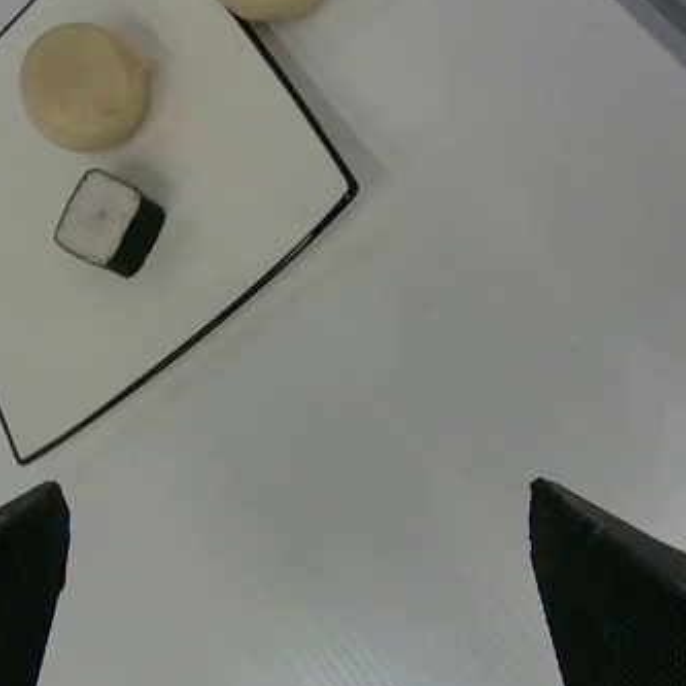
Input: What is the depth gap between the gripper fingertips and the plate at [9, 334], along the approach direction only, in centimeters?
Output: I'd say 22.0 cm.
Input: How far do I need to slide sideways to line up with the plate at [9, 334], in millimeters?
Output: Around 153 mm to the left.
